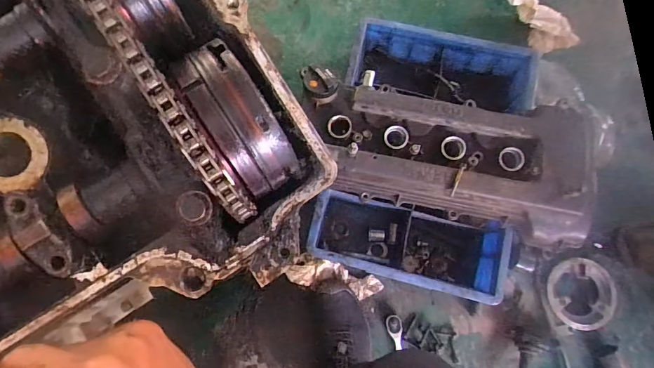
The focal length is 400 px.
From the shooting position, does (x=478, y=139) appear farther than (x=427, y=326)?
No

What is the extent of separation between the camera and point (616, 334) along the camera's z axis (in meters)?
0.642

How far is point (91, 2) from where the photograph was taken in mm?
172

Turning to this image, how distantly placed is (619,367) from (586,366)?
5.1cm

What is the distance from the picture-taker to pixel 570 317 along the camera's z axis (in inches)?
27.13

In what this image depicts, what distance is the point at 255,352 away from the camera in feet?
2.263

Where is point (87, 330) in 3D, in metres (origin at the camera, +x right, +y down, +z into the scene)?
(-0.300, 0.183, 0.498)

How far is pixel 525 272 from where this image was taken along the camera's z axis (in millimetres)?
687

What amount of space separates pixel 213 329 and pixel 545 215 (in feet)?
1.847

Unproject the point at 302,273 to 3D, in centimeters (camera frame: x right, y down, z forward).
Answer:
(-4.2, 15.3, 68.2)

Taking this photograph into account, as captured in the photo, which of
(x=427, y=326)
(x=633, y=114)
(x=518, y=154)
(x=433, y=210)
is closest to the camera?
(x=518, y=154)

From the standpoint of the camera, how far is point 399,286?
70.9 cm

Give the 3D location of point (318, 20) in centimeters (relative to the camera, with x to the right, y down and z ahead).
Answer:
(-1.6, -32.6, 79.2)

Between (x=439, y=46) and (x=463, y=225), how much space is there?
0.315 m

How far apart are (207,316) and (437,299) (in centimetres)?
40.7

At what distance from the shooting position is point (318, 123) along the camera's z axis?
60.7cm

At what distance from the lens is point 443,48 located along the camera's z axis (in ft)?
2.288

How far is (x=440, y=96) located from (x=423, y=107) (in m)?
0.119

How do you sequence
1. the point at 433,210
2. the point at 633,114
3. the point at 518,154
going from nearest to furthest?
the point at 518,154, the point at 433,210, the point at 633,114

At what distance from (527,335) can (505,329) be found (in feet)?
0.114

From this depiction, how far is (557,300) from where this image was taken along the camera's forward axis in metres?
0.674

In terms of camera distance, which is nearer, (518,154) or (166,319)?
(518,154)

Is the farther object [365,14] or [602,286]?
[365,14]
